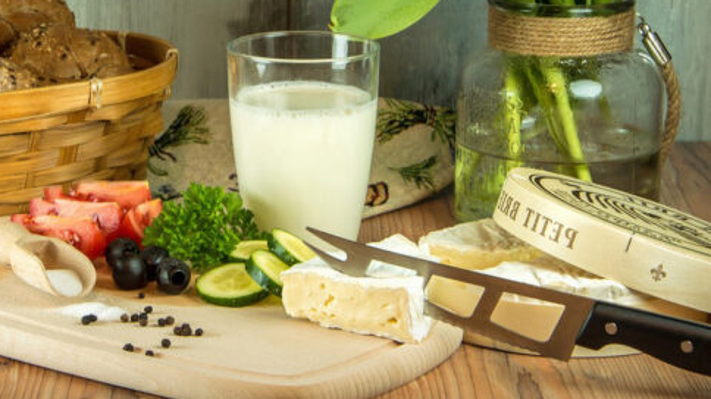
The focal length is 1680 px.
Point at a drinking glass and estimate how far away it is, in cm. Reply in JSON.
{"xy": [303, 128], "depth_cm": 89.2}
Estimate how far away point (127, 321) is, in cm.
81.6
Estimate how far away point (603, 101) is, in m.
0.933
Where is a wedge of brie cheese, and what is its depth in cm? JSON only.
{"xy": [360, 297], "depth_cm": 79.2}
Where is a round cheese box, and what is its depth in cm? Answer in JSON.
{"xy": [610, 233], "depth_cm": 81.0}
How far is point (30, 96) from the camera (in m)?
0.904
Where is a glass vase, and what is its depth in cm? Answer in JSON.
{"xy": [558, 101], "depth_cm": 92.9}
